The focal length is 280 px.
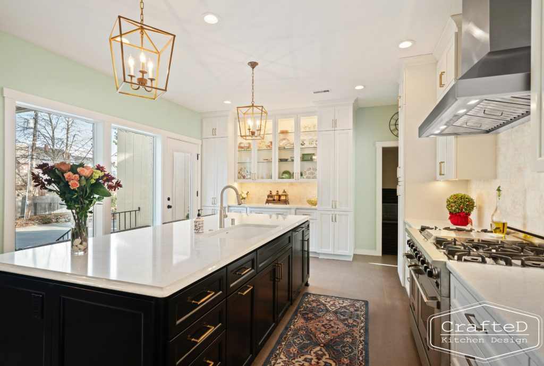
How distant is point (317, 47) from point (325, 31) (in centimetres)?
32

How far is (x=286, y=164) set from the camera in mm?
5570

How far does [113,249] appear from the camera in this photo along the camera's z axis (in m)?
1.72

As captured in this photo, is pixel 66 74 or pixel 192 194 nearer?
pixel 66 74

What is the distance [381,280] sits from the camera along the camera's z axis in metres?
3.83

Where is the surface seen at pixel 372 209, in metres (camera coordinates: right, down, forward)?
(1.89, 0.50, 5.19)

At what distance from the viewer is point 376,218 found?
5.14m

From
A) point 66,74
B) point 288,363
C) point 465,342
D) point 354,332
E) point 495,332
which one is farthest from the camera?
point 66,74

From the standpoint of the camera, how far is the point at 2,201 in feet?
8.86

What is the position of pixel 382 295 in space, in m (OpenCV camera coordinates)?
(1.32, 1.34, 3.30)

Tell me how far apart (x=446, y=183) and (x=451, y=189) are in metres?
0.09

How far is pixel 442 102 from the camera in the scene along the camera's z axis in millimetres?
1679

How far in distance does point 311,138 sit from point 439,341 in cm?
423

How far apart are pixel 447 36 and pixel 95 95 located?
161 inches

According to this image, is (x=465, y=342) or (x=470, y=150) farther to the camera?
(x=470, y=150)

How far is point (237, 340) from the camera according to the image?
167cm

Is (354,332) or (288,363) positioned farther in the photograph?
(354,332)

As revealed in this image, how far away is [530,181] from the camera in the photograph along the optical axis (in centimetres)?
195

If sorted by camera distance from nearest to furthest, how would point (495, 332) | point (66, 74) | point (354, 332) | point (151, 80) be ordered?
point (495, 332) → point (151, 80) → point (354, 332) → point (66, 74)

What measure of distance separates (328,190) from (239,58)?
2736 millimetres

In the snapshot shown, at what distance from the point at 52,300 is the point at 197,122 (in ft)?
15.8

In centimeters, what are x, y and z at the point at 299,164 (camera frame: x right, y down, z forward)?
(55, -36, 541)

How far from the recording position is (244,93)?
460 centimetres
